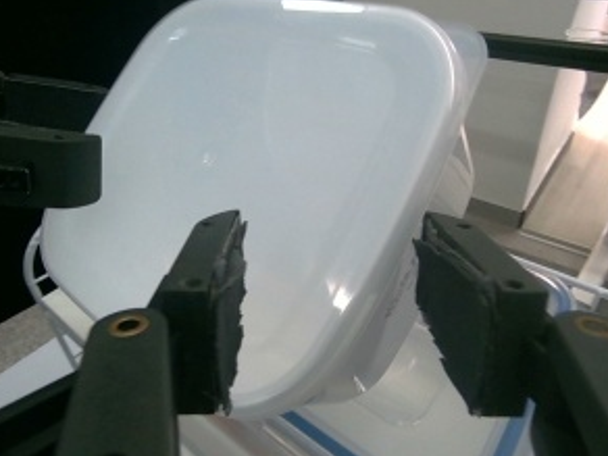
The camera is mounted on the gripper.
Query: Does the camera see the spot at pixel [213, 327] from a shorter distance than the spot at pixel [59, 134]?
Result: yes
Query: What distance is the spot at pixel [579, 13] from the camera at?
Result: ~48.1 inches
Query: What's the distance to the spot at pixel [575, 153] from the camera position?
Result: ~82.4 inches
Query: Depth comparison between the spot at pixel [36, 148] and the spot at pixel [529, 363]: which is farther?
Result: the spot at pixel [36, 148]
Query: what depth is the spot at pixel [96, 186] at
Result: ~5.7 inches
